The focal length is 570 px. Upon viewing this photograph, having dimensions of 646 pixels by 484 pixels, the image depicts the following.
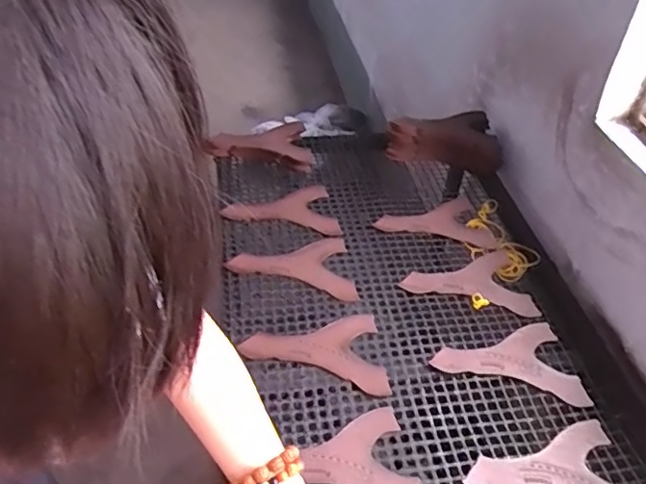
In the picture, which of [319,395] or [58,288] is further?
[319,395]

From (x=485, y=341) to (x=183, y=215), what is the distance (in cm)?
79.4

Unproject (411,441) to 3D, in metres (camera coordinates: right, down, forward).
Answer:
(0.122, 0.275, 0.771)

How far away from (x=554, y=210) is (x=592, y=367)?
0.33 m

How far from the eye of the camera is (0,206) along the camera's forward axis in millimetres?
138

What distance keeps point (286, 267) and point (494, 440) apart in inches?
17.53

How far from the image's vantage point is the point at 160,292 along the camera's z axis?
0.634ft

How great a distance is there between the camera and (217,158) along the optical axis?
4.195 ft

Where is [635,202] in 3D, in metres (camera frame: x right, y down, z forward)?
(0.469, -0.058, 0.846)

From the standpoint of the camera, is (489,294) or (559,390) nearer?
(559,390)

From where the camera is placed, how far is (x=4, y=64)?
13.6 cm

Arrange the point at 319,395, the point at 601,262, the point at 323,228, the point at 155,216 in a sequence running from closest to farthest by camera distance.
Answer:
1. the point at 155,216
2. the point at 319,395
3. the point at 601,262
4. the point at 323,228

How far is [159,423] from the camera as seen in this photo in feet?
4.88

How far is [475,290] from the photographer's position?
3.299 ft

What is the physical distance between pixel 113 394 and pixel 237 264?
2.694 feet

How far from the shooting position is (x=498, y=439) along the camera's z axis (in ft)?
2.57

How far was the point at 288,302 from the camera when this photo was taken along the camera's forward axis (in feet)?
3.12

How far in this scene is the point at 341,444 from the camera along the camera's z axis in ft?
2.50

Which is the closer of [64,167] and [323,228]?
[64,167]

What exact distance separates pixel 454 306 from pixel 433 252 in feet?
0.46

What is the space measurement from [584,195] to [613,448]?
0.42m

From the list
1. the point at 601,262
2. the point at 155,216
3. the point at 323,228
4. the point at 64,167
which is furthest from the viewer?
the point at 323,228

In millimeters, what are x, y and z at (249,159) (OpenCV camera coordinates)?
(-165, -186, 1283)
